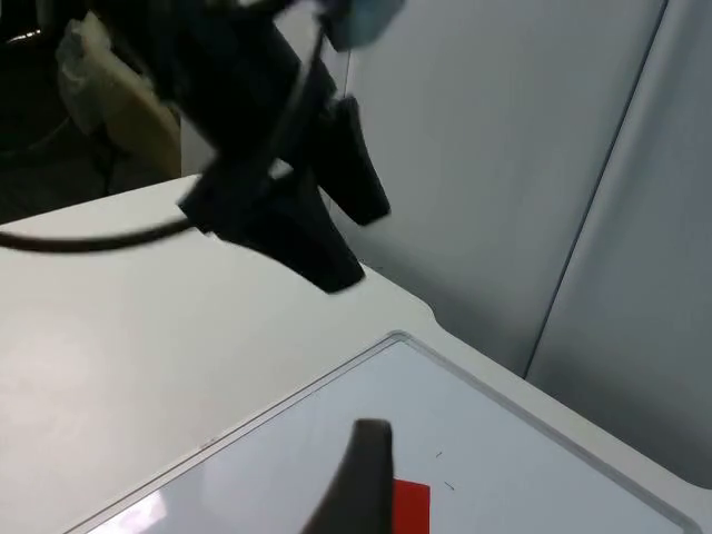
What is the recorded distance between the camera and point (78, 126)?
210.7cm

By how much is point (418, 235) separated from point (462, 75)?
230 mm

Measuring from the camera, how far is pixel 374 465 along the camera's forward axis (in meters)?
0.097

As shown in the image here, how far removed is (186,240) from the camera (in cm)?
97.3

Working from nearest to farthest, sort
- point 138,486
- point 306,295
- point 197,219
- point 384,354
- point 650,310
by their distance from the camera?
point 197,219 < point 138,486 < point 650,310 < point 384,354 < point 306,295

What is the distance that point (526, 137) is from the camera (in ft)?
2.551

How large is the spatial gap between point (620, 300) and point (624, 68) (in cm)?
24.9

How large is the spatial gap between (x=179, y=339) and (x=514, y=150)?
44.8 cm

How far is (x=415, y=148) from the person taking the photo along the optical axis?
901 millimetres

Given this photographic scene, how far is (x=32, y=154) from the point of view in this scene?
2890 millimetres

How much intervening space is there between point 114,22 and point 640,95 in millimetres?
552

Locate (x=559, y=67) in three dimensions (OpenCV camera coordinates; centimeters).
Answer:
(21.6, -23.2, 72.3)

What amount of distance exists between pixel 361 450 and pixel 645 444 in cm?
79.1

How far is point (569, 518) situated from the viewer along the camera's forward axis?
64.6cm

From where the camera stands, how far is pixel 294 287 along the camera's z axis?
910 mm

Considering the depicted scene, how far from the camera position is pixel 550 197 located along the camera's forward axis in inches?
30.79

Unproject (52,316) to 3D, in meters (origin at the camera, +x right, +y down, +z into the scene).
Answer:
(-0.351, 0.035, 0.794)

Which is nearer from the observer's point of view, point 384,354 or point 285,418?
point 285,418

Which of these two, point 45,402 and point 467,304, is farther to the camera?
point 467,304

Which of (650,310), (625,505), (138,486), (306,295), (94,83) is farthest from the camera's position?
(94,83)

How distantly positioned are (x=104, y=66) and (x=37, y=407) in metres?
1.535

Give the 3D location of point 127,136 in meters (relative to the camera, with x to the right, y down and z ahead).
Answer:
(-0.706, -0.467, 2.118)

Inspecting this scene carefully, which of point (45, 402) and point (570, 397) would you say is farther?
point (570, 397)
